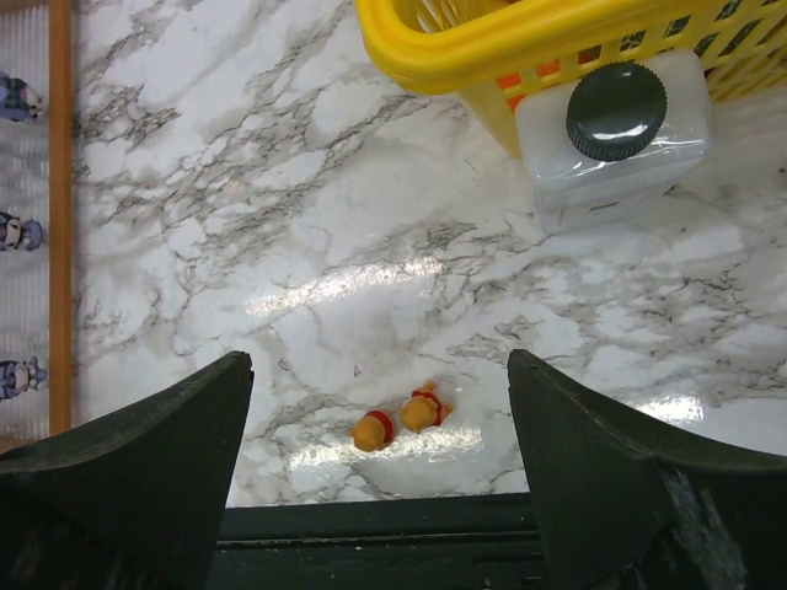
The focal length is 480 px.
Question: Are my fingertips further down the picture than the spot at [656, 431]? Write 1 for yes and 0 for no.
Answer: 0

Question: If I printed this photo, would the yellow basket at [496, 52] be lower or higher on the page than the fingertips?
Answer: Higher

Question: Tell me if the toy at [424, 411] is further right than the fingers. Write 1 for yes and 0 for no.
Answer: 1

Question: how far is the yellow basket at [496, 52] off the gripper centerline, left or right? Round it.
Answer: Right: 3 cm

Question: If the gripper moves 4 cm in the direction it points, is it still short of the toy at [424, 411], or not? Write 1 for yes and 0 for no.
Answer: 1

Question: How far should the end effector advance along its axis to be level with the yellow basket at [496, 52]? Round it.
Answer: About 6 cm

